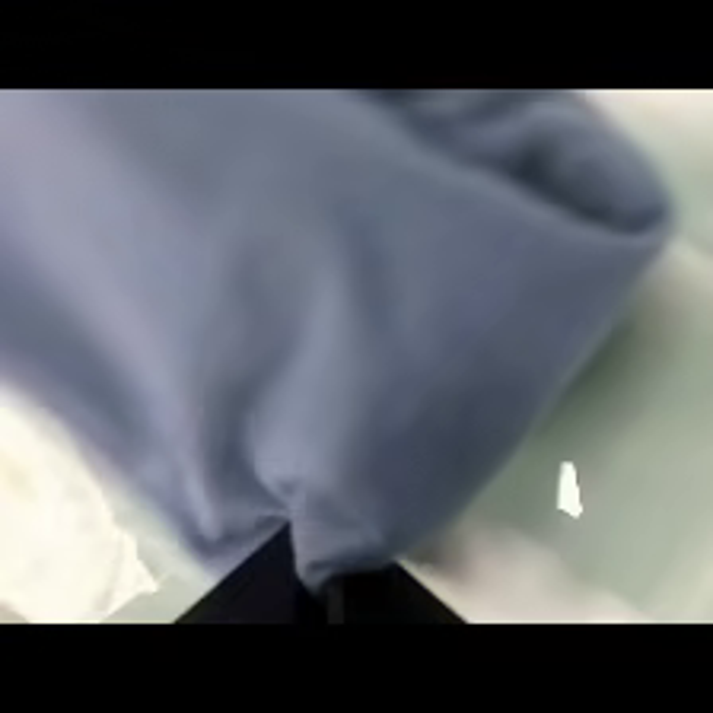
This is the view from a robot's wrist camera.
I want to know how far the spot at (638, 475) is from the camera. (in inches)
The spot at (638, 475) sits about 6.1 in away.

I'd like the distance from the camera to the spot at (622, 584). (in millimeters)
About 170 mm.

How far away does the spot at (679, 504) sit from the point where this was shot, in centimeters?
Maybe 15.1 cm.

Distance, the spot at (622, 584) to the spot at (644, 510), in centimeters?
Close to 2.2 cm.

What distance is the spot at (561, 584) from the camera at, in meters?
Close to 0.181 m.

